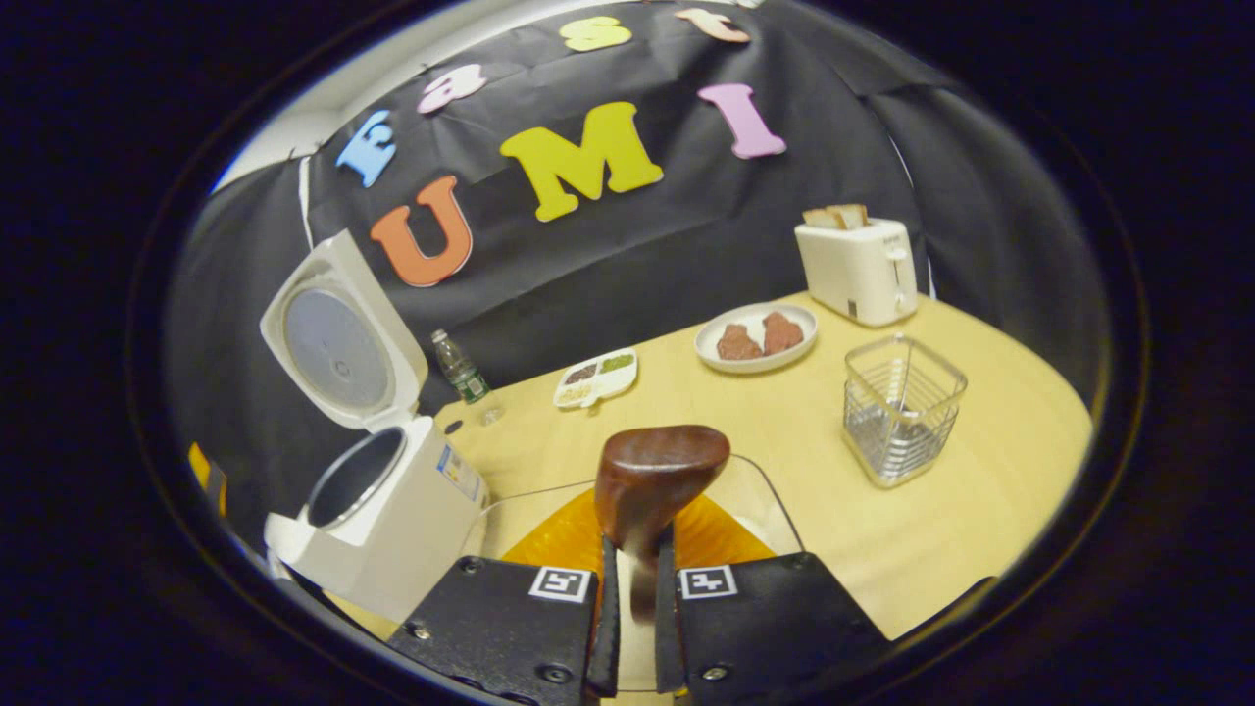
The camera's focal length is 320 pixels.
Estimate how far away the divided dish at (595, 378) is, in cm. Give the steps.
Real span: about 17.0 cm
Edges: (553, 397), (638, 365)
Span in the image = sqrt((638 - 553)^2 + (397 - 365)^2) = 91 px
Distance from the camera = focal length * real span / span in the image = 320 * 17.0 / 91 = 59.8 cm
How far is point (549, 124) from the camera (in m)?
0.58
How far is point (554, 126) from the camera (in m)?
0.58
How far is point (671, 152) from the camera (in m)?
0.63
